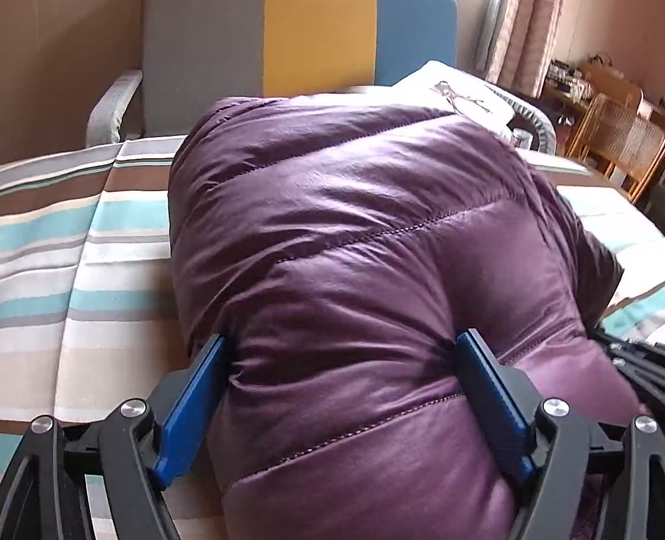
[INFO] depth order the spot at pixel x=237, y=436 vs the spot at pixel x=521, y=303 - farther: The spot at pixel x=521, y=303
[INFO] distance from camera to the purple quilted jacket @ x=370, y=239: 120 millimetres
[INFO] the spot at pixel x=425, y=262 z distance from camera: 124 millimetres
